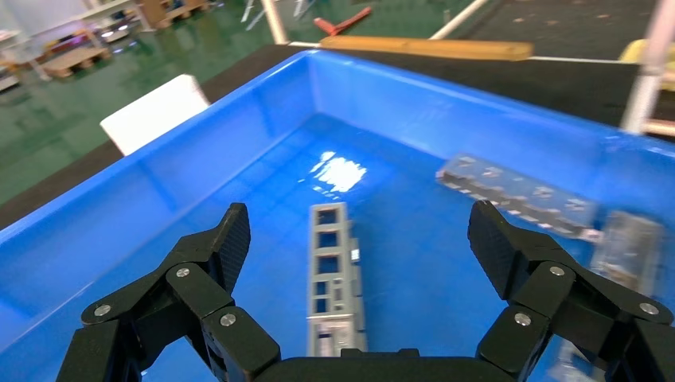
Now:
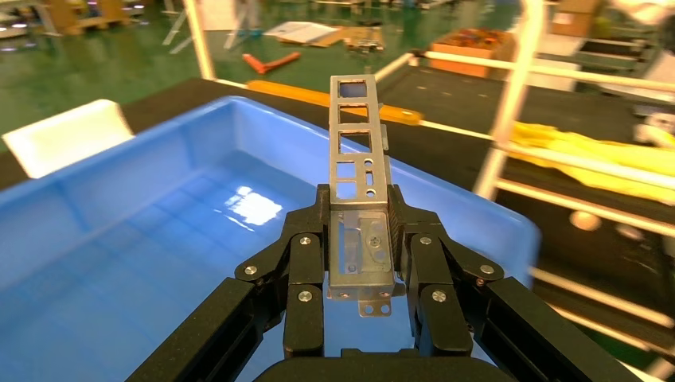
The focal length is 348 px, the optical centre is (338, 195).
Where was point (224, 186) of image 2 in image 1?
[305, 153]
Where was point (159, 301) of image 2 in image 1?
[247, 282]
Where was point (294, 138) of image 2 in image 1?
[378, 90]
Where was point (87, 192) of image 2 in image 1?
[170, 170]
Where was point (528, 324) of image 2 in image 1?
on the gripper
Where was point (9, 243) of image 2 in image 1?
[107, 225]
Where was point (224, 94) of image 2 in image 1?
[297, 52]
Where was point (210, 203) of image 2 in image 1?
[292, 172]
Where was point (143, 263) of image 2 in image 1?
hidden
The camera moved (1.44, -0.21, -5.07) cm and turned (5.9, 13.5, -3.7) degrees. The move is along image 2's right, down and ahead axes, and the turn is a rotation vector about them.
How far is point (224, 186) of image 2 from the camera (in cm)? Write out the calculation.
Same point in image 1: (305, 153)
Lens distortion: small
With the camera's turn undone = (305, 153) rotated by (-5.9, -13.5, 3.7) degrees = (221, 183)
Disparity in x = 221 - 224 = -3 px, too small to triangulate
Depth ~ 38.1 cm
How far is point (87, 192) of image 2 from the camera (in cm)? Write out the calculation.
Same point in image 1: (170, 170)
Lens distortion: small
With the camera's turn undone = (170, 170) rotated by (-5.9, -13.5, 3.7) degrees = (56, 189)
Disparity in x = 56 - 87 = -31 px
Pixels from centre = 56 - 338 = -282 px
Depth = (focal length * move right - pixels from centre * move ahead) / disparity = (348 * 1.44 - (-282) * (-5.07)) / (-31) = (501.12 - 1429.74) / (-31) = -928.62 / (-31) = 30.0 cm
